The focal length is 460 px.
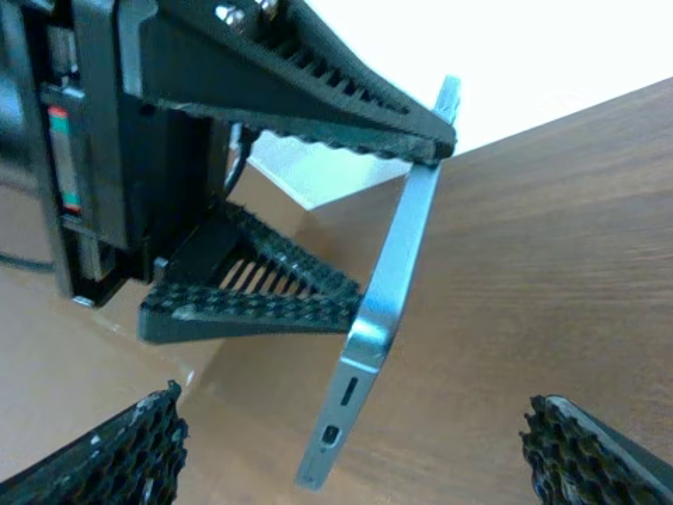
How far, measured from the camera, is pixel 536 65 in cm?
46.4

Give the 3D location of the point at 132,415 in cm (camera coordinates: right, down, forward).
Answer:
(-3.5, 2.8, 8.1)

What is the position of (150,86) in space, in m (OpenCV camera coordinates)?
(-0.040, -0.036, 0.099)

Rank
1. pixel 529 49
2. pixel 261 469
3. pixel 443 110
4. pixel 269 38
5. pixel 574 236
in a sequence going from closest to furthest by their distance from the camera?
pixel 269 38 → pixel 443 110 → pixel 574 236 → pixel 529 49 → pixel 261 469

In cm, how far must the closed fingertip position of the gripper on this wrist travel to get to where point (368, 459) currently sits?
32.0

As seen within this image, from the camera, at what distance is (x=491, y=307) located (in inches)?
15.29

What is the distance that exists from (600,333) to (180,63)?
0.303 metres

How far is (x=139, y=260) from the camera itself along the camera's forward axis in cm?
15.8

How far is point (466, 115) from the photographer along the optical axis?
56.9cm

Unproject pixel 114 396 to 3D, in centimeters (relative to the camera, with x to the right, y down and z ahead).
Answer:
(-36.4, 23.7, 76.2)

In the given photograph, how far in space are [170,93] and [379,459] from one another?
13.69 inches

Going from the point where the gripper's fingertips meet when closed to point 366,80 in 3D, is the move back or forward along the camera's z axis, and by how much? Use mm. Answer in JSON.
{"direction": "forward", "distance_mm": 29}

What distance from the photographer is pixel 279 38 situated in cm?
12.7

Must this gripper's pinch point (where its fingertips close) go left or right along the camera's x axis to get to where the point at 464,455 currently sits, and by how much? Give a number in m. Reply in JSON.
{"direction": "right", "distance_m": 0.086}

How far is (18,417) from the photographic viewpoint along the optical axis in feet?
2.277

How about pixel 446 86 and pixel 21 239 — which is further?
pixel 21 239

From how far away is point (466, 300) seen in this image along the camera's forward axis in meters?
0.420

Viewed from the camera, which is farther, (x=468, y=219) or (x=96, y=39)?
(x=468, y=219)

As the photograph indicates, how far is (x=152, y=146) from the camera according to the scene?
0.125m

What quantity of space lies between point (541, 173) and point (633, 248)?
0.526 feet

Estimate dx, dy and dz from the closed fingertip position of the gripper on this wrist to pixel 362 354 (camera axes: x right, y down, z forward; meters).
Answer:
(0.001, -0.017, -0.015)

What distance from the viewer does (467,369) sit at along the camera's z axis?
36.4cm

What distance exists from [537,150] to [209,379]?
0.621 m

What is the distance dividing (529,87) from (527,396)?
34.5cm

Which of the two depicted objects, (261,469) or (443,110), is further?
(261,469)

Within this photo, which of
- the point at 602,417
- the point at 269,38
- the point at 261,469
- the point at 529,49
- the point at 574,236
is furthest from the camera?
the point at 261,469

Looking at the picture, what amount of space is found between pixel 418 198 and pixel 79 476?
0.261 feet
